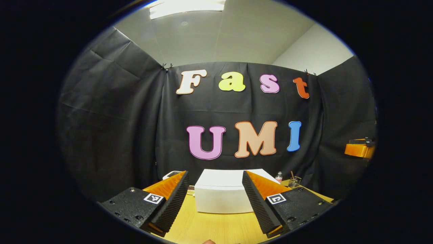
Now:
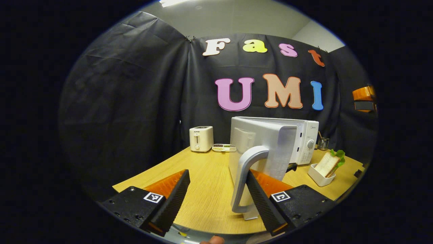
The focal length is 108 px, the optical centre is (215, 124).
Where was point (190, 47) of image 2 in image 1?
[165, 80]
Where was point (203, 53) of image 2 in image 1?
[177, 91]
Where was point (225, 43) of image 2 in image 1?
[201, 77]
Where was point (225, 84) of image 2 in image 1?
[196, 132]
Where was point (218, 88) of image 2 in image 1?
[189, 136]
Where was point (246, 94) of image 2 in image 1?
[216, 144]
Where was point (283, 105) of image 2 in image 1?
[254, 153]
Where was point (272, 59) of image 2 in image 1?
[249, 100]
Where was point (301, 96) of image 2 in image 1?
[275, 142]
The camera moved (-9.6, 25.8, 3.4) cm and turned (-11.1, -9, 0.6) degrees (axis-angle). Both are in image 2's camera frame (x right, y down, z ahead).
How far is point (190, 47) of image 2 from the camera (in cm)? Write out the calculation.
In image 1: (165, 80)
Lens distortion: too large to triangulate
Depth ≈ 89.8 cm
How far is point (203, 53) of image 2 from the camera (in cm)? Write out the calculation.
In image 1: (177, 91)
Lens distortion: too large to triangulate
Depth ≈ 85.0 cm
